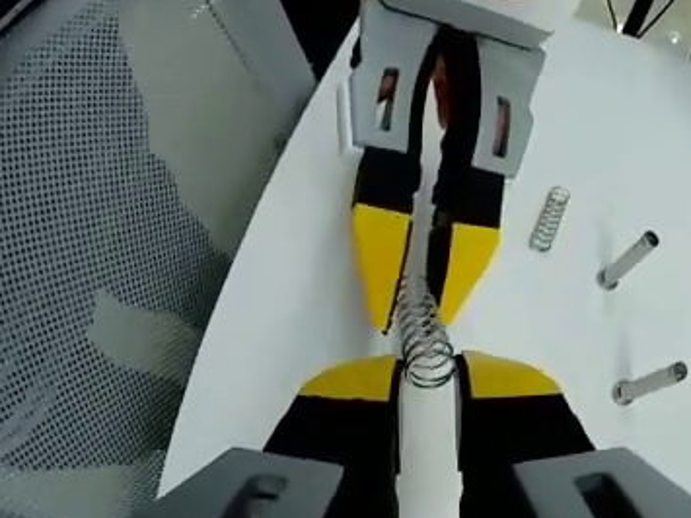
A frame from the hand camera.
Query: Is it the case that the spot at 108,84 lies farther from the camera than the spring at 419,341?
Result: yes
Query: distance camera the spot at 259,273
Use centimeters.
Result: 25.5 cm
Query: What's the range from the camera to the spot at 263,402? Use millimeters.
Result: 218 mm
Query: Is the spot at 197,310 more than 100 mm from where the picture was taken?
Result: yes
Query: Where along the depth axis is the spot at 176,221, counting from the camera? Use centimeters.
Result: 25.3 cm
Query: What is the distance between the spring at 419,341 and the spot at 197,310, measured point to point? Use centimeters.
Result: 18.8 cm
